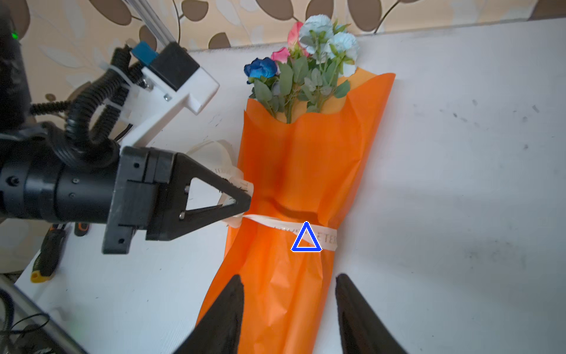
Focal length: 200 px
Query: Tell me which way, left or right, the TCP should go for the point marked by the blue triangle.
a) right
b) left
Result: a
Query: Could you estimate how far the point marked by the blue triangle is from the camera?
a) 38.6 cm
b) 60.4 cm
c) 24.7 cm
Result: c
